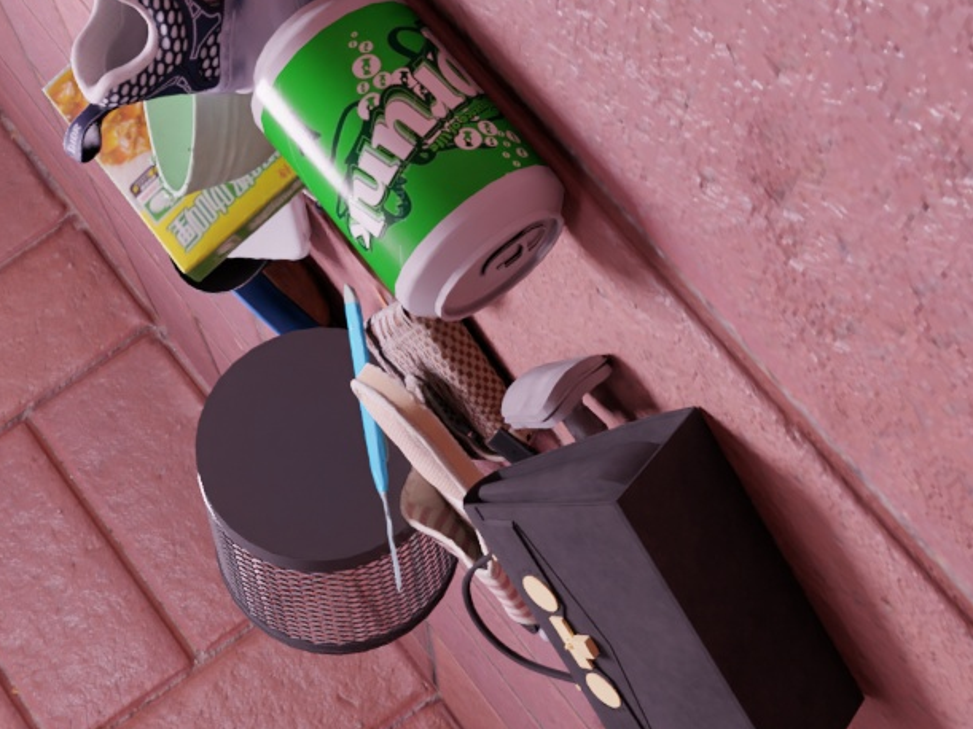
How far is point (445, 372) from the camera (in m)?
0.969
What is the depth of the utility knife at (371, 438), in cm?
102.4
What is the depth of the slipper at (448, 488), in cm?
99.6
